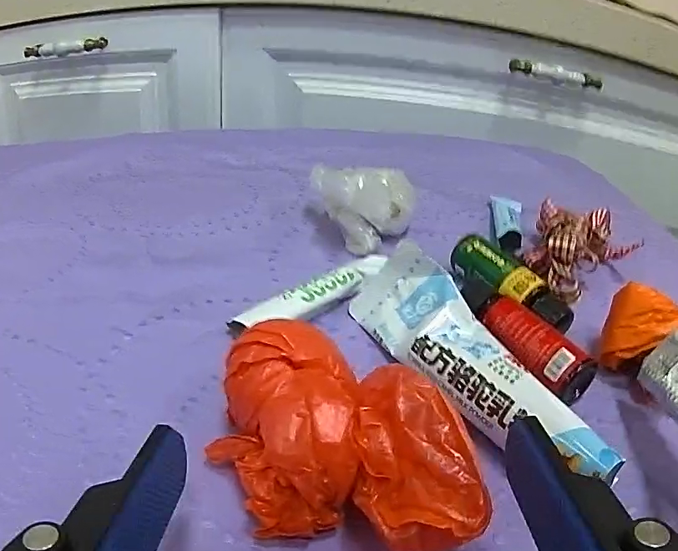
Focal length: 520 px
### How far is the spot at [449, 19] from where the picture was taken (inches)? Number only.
20.4

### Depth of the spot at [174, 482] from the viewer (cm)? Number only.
10.5

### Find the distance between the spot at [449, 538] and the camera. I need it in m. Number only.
0.110

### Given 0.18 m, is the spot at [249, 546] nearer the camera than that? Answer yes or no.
Yes.

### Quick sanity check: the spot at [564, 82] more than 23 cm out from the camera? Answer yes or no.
Yes.

